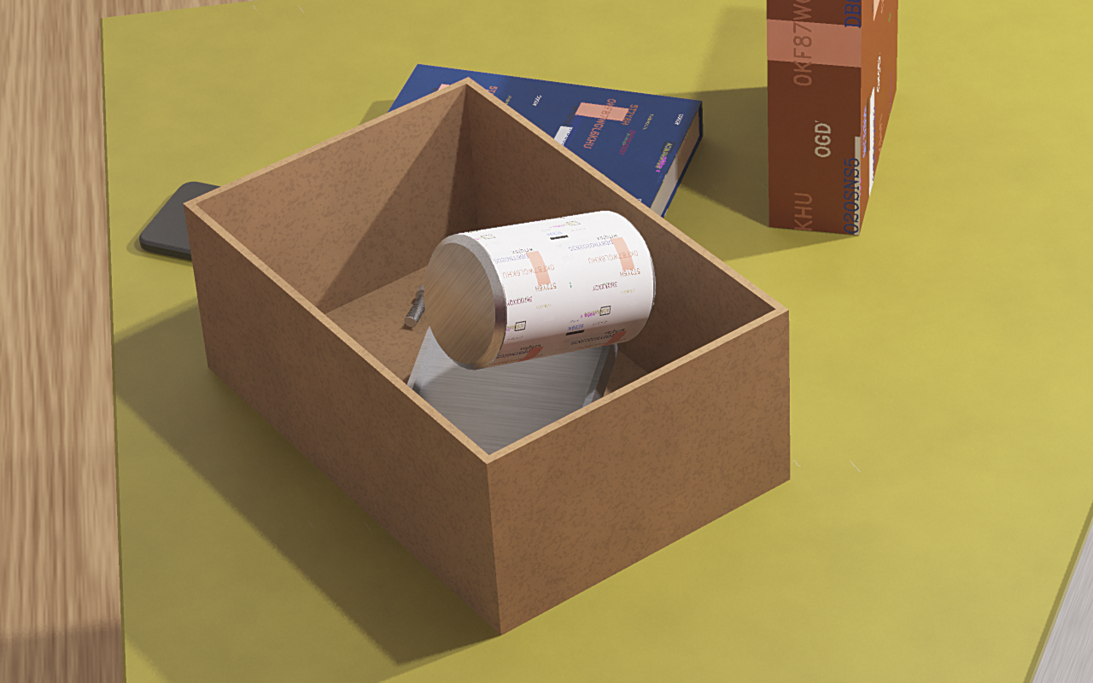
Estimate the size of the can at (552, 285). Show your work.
Real size ~ 12.7 cm
Endpoints: (425, 309), (653, 267)
Size in pixels = sqrt((653 - 425)**2 + (309 - 267)**2) = 232 px
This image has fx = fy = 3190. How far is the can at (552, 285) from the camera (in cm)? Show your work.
Depth = focal length * real size / size in pixels = 3190 * 12.7 / 232 = 174.6 cm
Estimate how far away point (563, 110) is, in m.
2.043
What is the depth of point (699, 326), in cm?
179.3
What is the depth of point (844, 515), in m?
1.763
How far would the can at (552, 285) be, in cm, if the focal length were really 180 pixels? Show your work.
Depth = focal length * real size / size in pixels = 180 * 12.7 / 232 = 9.9 cm
